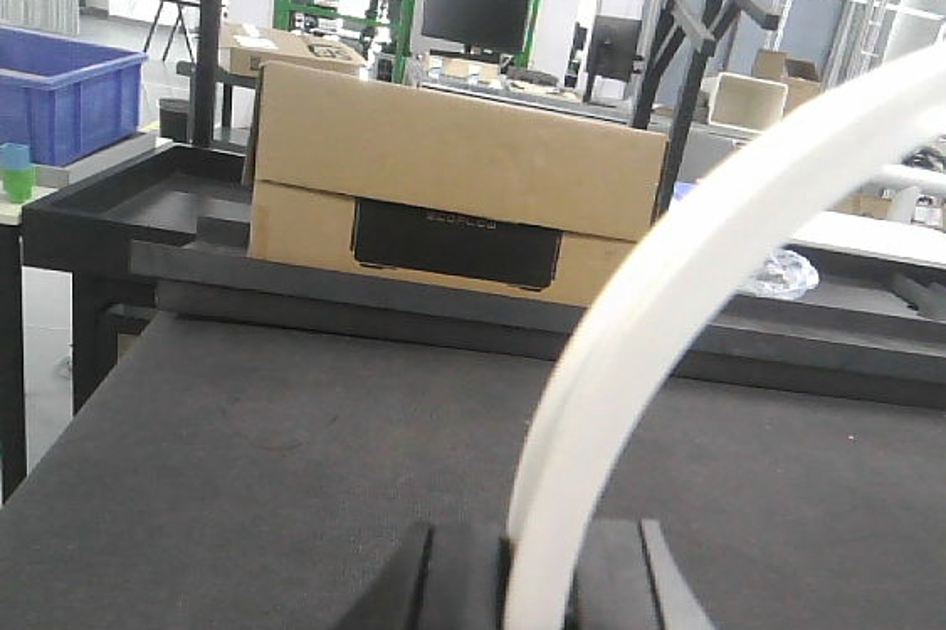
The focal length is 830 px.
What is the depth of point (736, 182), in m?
0.086
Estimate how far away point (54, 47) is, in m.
1.682
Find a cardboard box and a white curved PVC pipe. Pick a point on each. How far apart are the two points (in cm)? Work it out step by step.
Cardboard box: at (457, 192), depth ≈ 95.7 cm
White curved PVC pipe: at (681, 276), depth ≈ 8.3 cm
Difference in the image plane ≈ 18.6 cm
Depth difference = 95.7 - 8.3 = 87.4 cm
Total distance = √(difference in the image plane² + depth difference²) = √(18.6² + 87.4²) = 89.4 cm
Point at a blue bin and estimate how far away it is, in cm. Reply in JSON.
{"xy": [69, 91], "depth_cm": 145.1}
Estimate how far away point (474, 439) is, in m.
0.810
